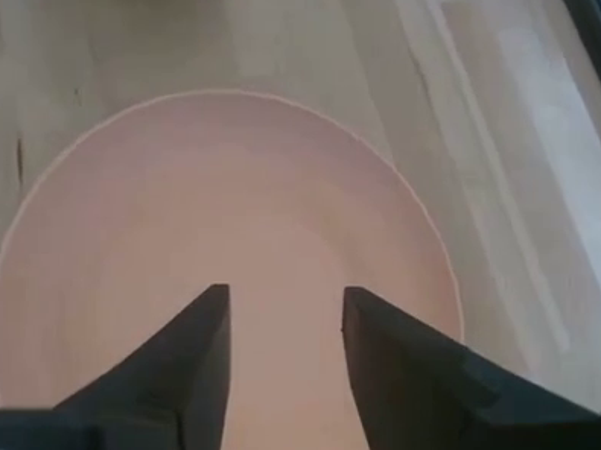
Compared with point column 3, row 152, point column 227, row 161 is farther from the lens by 47 millimeters.
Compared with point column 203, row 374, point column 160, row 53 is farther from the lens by 248 millimeters.
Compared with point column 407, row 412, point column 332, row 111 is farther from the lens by 278 millimeters.
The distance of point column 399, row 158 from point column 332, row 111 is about 58 millimeters.
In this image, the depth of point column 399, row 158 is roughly 363 millimeters.
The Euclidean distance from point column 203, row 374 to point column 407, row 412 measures 31 millimeters.
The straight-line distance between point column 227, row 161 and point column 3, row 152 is 128 millimeters.
